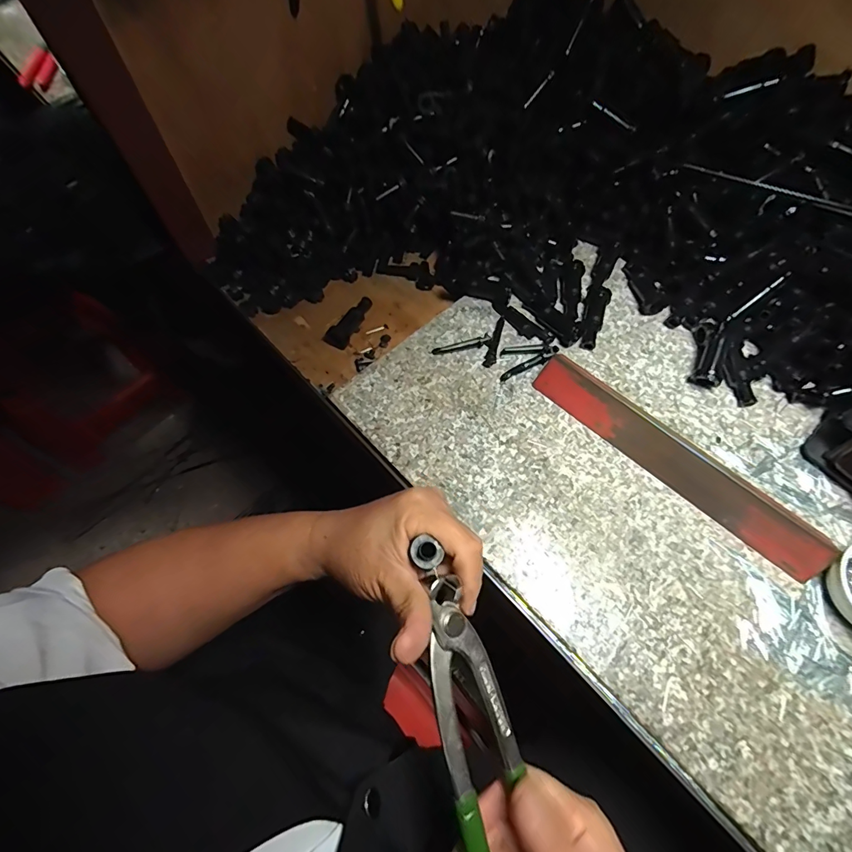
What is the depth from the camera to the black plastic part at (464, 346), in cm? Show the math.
Edges: (431, 353), (489, 340)
Physical span parallel to the image plane ≈ 5.8 cm
Apparent span = sqrt((489 - 431)^2 + (353 - 340)^2) = 59 px
Focal length ≈ 440 px
Depth = focal length * physical span / apparent span = 440 * 5.8 / 59 = 43.3 cm
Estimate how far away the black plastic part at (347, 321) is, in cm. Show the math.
Edges: (366, 296), (331, 346)
Physical span parallel to the image plane ≈ 6.5 cm
Apparent span = sqrt((366 - 331)^2 + (346 - 296)^2) = 61 px
Depth = focal length * physical span / apparent span = 440 * 6.5 / 61 = 46.9 cm
